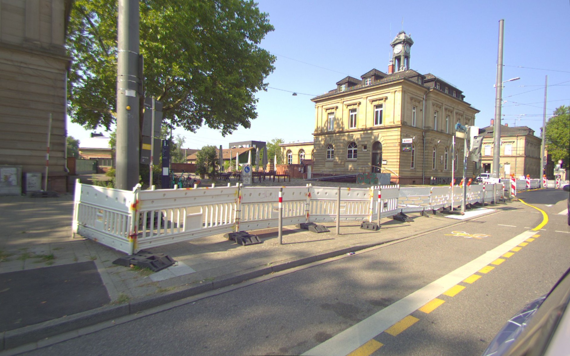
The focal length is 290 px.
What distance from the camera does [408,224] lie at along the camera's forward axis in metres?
8.80

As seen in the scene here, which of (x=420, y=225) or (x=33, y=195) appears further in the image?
(x=33, y=195)

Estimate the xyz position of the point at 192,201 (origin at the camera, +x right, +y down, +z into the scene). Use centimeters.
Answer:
(-158, 47, 527)

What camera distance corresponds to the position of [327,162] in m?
37.1

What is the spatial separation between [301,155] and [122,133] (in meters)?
43.7

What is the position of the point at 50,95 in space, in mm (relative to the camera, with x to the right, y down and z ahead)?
(-9076, -2977, 11606)

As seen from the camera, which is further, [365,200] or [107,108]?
[107,108]

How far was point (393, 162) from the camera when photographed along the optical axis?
30.0 m

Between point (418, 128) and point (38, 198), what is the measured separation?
105ft

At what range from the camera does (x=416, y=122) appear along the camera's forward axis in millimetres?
31869

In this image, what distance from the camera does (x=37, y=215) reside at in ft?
24.4

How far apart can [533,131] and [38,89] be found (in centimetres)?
8302

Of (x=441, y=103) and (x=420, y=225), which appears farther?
(x=441, y=103)

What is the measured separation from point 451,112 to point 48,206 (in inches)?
1561

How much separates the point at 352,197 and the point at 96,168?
42041 millimetres

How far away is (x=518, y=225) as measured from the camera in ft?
29.1

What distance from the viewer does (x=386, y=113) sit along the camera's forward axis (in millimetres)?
30846

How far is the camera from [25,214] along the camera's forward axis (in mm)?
7544

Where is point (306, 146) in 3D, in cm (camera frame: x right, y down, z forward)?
(415, -442, 4765)

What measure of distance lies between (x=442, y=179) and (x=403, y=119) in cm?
928

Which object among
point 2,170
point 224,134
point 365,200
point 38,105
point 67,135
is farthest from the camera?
point 224,134

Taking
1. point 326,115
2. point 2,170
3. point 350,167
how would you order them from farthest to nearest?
point 326,115
point 350,167
point 2,170

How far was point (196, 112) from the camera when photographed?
103ft
